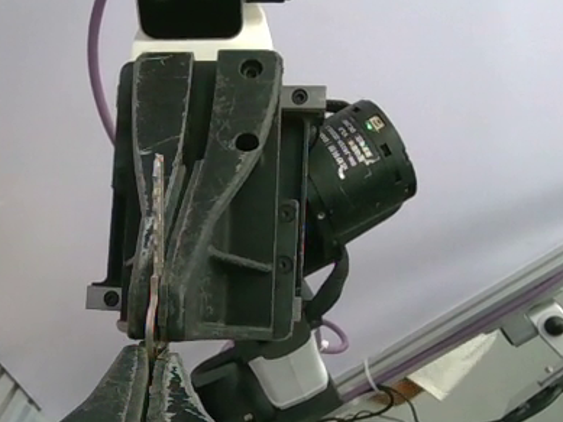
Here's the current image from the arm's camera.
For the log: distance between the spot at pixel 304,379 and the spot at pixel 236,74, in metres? about 0.375 m
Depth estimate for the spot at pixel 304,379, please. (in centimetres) about 54.1 cm
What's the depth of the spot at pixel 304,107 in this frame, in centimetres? about 24.1 cm
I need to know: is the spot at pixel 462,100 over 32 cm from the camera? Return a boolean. true
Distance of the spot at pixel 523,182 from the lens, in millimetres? about 758 mm
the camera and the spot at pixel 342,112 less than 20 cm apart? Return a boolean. false
